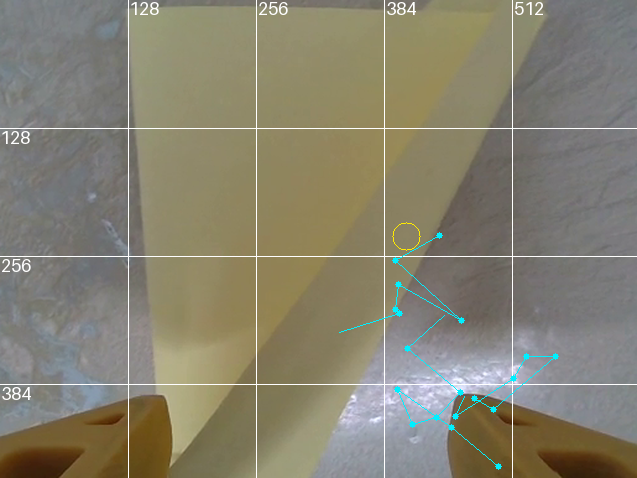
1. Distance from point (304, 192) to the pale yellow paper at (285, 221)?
Approximately 0.3 in.
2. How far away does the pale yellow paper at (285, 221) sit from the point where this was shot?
Approximately 4.2 in.
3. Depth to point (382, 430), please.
Approximately 4.8 in.
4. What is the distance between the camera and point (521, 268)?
Approximately 4.2 in.
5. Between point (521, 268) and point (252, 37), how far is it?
Approximately 2.9 in.
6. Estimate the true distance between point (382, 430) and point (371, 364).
Approximately 0.7 in.
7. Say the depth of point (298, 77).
Approximately 3.9 in.
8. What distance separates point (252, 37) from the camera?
Approximately 3.9 in.
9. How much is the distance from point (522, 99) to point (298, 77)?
Approximately 1.8 in.
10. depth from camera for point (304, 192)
Approximately 4.1 in.
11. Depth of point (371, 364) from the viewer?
Approximately 4.6 in.
